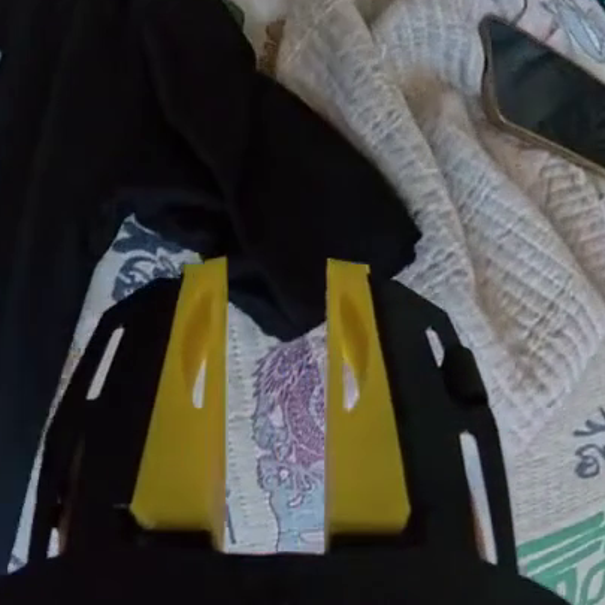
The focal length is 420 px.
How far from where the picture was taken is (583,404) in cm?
26.2

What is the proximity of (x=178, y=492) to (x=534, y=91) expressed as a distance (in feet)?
0.906

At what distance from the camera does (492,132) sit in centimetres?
22.1

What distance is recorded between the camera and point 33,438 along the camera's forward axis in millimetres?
207

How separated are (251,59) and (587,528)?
0.410m

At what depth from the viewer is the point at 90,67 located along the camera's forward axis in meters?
0.196

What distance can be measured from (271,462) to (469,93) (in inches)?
9.48

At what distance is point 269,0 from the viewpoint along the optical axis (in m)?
0.214

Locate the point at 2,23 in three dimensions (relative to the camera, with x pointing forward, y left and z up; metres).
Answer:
(0.187, 0.189, 0.174)

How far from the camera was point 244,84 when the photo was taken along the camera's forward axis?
0.659ft

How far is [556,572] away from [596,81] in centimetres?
37.7

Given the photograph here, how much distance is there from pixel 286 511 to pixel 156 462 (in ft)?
0.635

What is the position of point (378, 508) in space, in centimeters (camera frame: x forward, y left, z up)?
(6.3, -1.2, -3.3)

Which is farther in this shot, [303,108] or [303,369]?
[303,369]

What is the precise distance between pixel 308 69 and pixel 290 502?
23.7 centimetres

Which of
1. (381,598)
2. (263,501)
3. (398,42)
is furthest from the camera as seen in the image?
(263,501)

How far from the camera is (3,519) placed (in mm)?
205

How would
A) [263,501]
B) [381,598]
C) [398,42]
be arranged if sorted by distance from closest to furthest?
[381,598] < [398,42] < [263,501]

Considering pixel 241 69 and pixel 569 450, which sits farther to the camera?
pixel 569 450

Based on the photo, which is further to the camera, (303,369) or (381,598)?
(303,369)

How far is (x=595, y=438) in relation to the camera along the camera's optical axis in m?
0.266

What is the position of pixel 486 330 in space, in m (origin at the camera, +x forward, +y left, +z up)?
(0.180, -0.082, -0.013)

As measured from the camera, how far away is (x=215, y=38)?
0.663 ft
